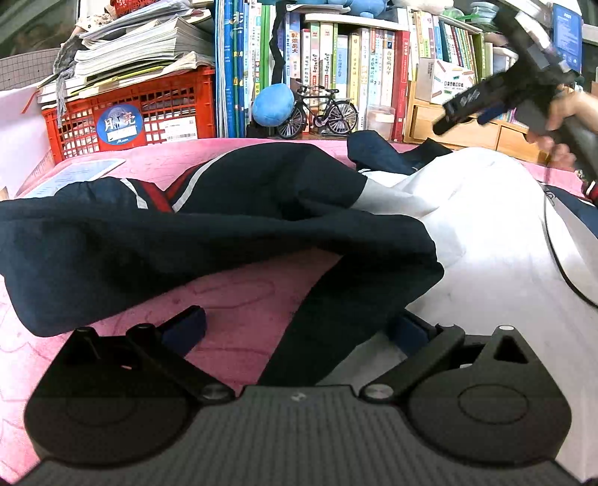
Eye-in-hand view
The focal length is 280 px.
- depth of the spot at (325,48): 40.9 cm
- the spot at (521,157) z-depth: 49.8 cm
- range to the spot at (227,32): 34.6 cm
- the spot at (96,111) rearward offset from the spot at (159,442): 32.5 cm
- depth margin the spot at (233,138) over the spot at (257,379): 30.9 cm
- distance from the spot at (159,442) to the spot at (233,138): 45.2 cm
